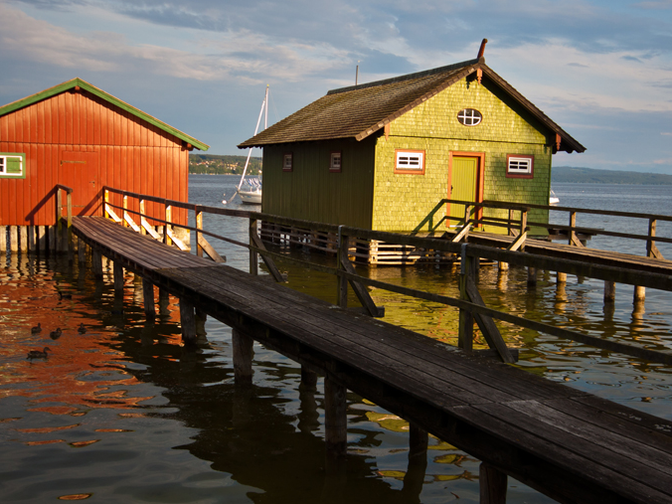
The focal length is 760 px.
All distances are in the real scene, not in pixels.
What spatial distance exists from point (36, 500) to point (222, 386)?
11.3 feet

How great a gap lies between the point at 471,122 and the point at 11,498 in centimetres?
1877

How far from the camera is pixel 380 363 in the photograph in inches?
236

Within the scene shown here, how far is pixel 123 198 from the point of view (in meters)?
22.6

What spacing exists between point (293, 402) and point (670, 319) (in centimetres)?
928

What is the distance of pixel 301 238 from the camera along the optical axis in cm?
2775

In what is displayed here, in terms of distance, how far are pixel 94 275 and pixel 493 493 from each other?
46.1ft

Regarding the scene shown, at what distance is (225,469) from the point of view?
6.51 meters

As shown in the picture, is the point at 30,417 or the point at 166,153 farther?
the point at 166,153

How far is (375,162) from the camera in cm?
2158

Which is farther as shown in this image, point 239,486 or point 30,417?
point 30,417

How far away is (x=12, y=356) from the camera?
1044cm

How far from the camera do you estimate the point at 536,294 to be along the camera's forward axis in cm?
1747

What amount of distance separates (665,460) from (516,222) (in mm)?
17096

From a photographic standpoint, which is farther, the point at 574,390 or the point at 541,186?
the point at 541,186

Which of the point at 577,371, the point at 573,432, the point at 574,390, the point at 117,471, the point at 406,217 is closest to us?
the point at 573,432

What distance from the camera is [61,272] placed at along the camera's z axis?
19.7 metres

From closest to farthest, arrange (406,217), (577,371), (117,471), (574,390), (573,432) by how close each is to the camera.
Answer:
(573,432) → (574,390) → (117,471) → (577,371) → (406,217)

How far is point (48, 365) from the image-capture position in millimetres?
9960

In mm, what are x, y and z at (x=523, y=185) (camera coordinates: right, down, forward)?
(5749, -2040, 23061)

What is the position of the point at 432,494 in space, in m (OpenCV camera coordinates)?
(0.78, 1.94, 6.01)

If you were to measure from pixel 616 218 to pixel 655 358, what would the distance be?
72514 millimetres

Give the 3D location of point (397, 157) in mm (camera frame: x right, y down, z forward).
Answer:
(1776, -2731, 21863)
